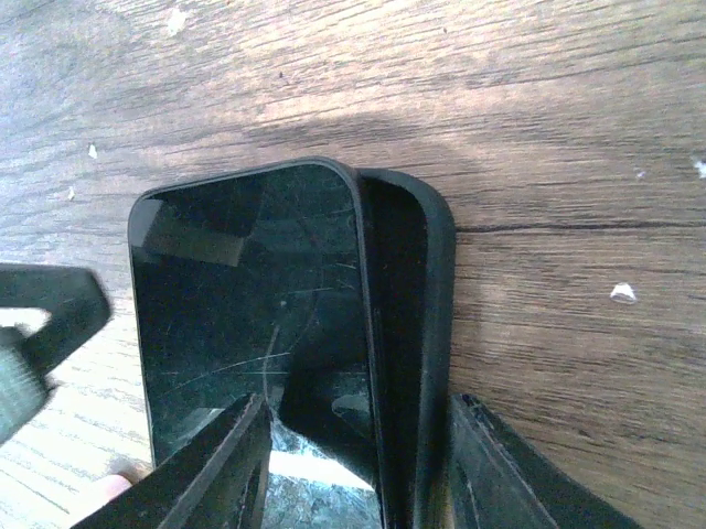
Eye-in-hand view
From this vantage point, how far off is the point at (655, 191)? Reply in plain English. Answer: The point at (655, 191) lies at roughly 7.8 centimeters from the camera.
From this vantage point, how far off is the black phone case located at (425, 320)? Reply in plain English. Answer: The black phone case located at (425, 320) lies at roughly 8.9 centimeters from the camera.
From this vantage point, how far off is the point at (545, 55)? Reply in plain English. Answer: The point at (545, 55) lies at roughly 8.6 centimeters from the camera.
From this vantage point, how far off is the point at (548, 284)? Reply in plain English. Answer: The point at (548, 284) lies at roughly 8.7 centimeters from the camera.
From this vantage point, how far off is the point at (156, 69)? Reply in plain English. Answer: The point at (156, 69) lies at roughly 14.7 centimeters from the camera.
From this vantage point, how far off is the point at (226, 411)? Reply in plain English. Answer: The point at (226, 411) lies at roughly 8.0 centimeters from the camera.
